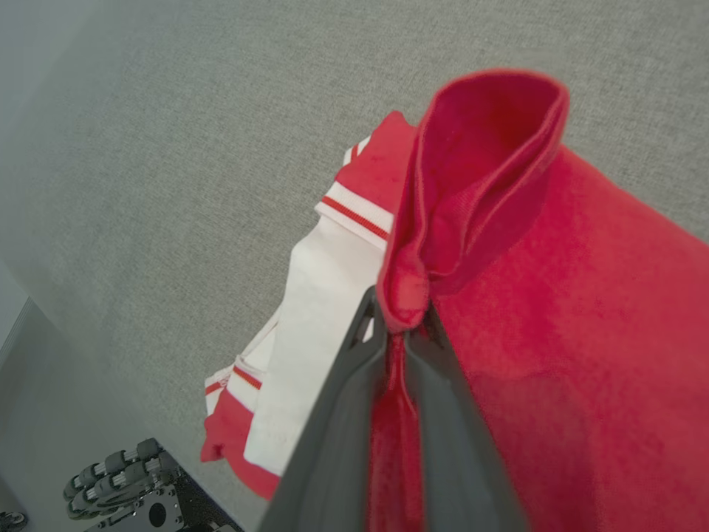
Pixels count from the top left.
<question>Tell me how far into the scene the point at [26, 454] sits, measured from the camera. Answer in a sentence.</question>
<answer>The depth is 29.4 inches.</answer>
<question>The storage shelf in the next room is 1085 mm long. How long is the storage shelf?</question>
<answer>The storage shelf is 1085 mm long.</answer>
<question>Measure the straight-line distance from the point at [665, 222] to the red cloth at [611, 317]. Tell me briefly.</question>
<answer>About 1.8 inches.</answer>
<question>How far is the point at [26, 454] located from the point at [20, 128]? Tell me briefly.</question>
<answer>Roughly 28.8 inches in a straight line.</answer>
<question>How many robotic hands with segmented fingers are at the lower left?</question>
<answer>One robotic hand</answer>
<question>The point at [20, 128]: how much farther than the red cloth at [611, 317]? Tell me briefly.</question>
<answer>9.3 inches behind.</answer>
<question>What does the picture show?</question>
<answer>A close-up of a gripper holding a red and white piece of fabric over a grey textured surface, with part of a black robotic hand at the lower left.</answer>
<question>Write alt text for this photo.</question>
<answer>A dark gripper pinches a fold of a red and white garment on a grey surface.</answer>
